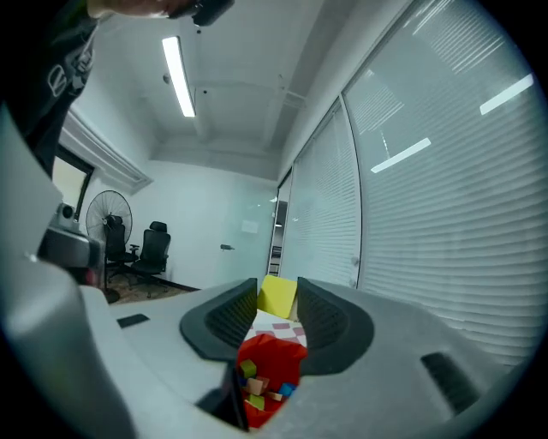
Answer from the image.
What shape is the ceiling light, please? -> Long and narrow, like a bar.
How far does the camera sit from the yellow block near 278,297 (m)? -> 0.10
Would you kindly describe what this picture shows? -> A wide-angle view from a gripper in a white office-like room shows dark gripper fingers in front of a red container of small colourful blocks, with glass panels and blinds on the right and black chairs and a fan in the background.
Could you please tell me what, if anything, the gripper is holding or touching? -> The gripper appears to be holding a yellow block between its dark fingertips.
